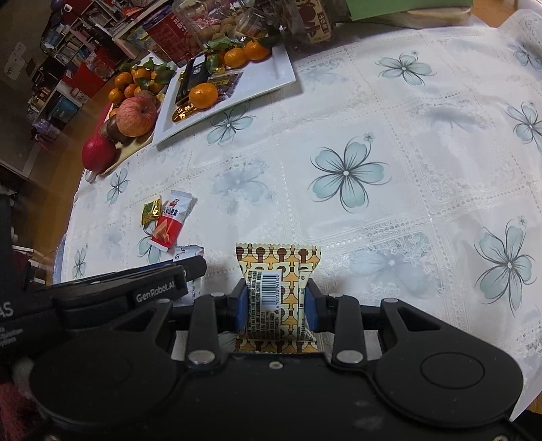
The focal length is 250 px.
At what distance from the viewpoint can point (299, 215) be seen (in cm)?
24.2

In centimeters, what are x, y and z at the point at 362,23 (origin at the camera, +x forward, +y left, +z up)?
(31.2, -14.3, 33.5)

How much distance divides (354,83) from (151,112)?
1.140 feet

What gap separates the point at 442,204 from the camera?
0.623 ft

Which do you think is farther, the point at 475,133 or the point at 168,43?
the point at 168,43

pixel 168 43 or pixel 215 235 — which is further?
pixel 168 43

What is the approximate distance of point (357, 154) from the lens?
0.241 metres

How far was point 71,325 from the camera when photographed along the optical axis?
0.253 ft

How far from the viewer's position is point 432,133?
0.214 meters

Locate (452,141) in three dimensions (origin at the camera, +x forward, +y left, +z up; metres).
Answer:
(0.202, -0.177, 0.081)

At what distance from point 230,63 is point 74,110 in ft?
10.344

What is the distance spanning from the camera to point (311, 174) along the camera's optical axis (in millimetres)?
252

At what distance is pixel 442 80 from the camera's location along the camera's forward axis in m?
0.227

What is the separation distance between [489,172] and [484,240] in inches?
2.80

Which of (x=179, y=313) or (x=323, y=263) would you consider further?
(x=323, y=263)

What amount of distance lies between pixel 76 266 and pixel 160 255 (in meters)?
0.280

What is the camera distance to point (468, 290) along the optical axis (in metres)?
0.157

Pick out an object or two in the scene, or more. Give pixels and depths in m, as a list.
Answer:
- yellow patterned snack [276,299]: 0.130 m
